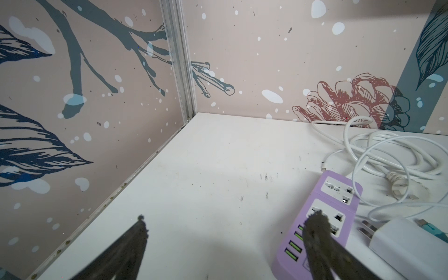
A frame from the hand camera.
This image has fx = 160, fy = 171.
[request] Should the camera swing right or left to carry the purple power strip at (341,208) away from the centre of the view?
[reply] left
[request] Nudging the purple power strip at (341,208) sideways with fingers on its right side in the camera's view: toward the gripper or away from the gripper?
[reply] toward the gripper
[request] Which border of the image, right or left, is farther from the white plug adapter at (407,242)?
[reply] left
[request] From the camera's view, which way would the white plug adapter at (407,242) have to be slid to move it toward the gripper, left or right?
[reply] left
